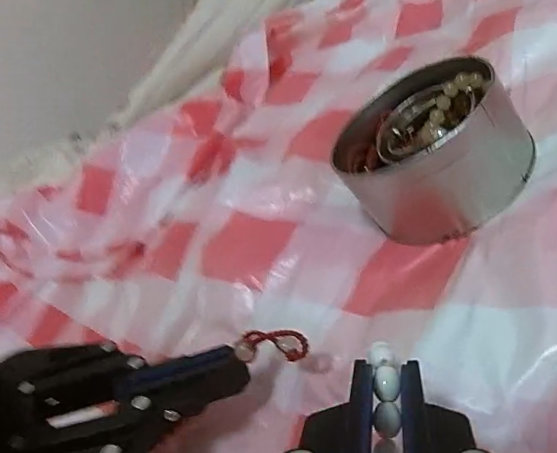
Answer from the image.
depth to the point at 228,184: 334mm.
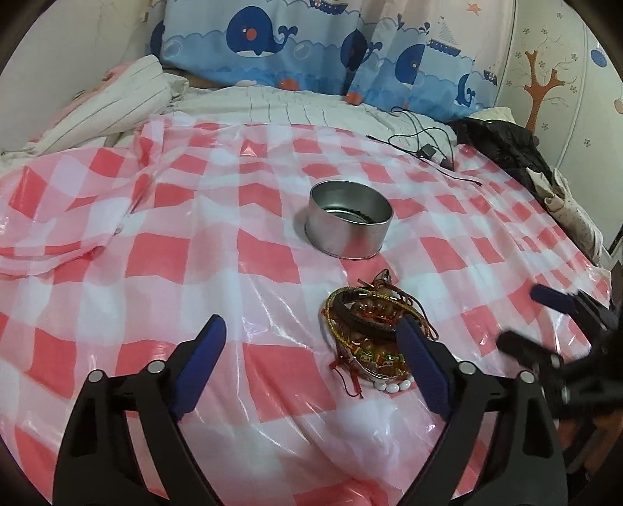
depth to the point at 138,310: 144mm.
